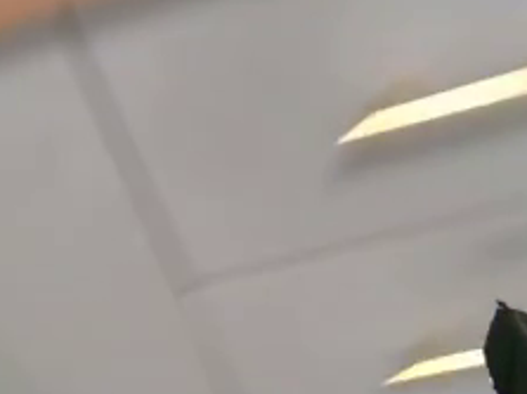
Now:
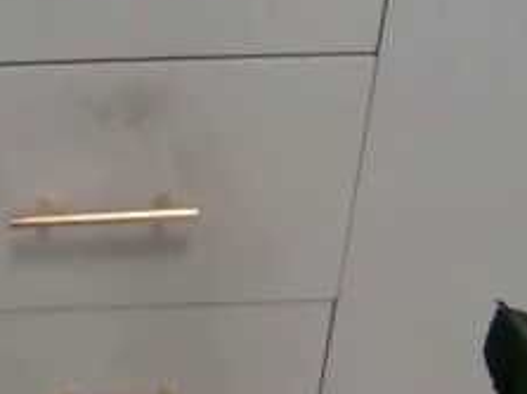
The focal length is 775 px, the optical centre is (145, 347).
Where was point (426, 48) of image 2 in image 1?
out of view
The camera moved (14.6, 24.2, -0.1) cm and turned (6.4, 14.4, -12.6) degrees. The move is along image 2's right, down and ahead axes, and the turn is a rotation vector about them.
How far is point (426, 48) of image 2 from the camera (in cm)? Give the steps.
In image 1: out of view, so can't triangulate
Depth by eye: about 55.2 cm
